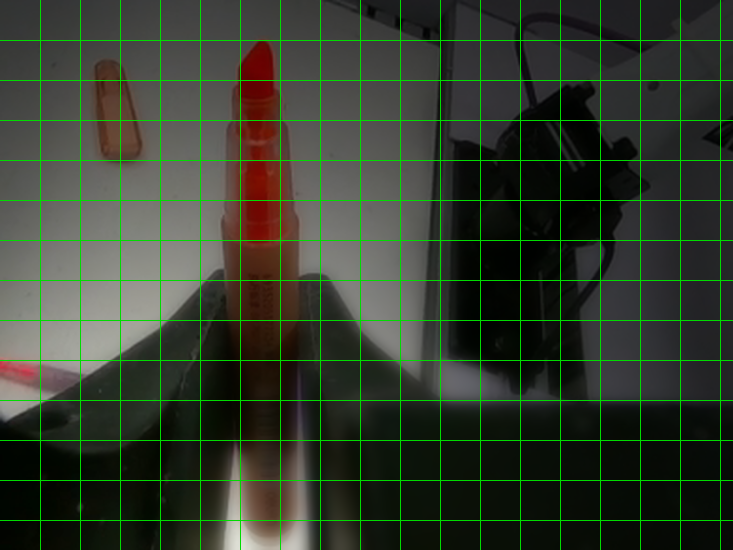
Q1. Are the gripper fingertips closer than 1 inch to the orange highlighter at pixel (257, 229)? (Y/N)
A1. N

